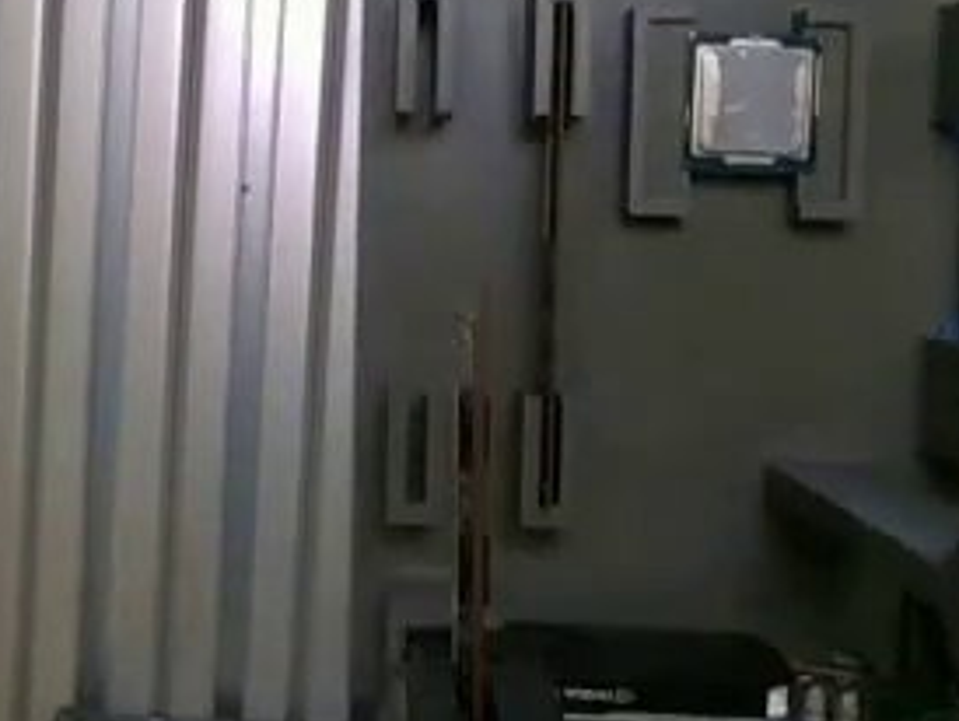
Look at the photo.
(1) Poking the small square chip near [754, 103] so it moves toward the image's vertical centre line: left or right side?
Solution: right
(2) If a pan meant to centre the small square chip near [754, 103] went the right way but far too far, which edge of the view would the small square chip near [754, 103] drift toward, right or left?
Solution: left
